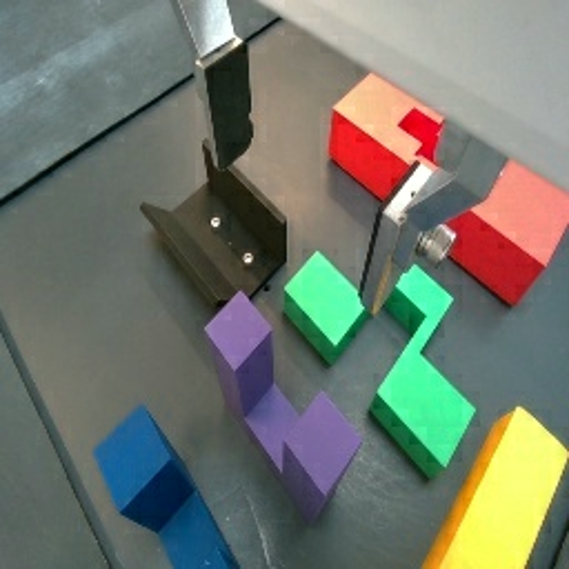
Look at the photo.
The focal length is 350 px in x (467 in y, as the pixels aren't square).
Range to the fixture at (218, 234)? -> 14.3 inches
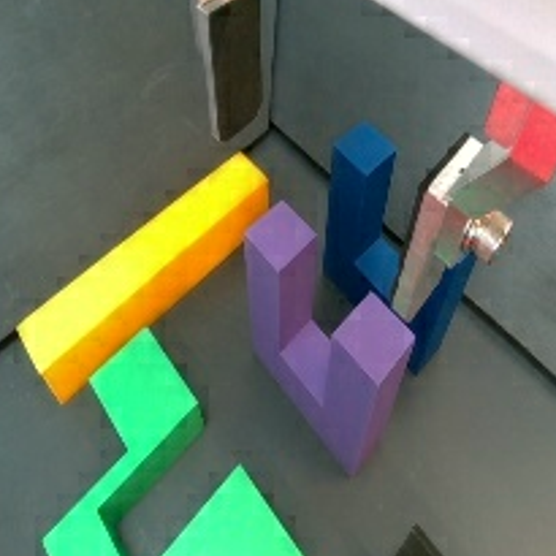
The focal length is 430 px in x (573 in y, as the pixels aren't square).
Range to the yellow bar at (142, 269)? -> 12.3 inches
